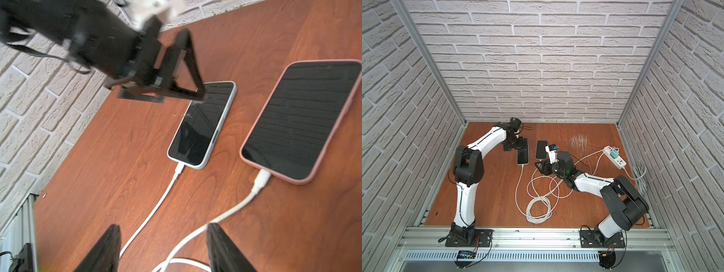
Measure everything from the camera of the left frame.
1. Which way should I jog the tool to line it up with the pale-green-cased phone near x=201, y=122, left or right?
right
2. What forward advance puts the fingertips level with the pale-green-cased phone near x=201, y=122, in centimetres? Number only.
19.8
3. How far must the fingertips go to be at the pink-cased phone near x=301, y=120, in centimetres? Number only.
19.8
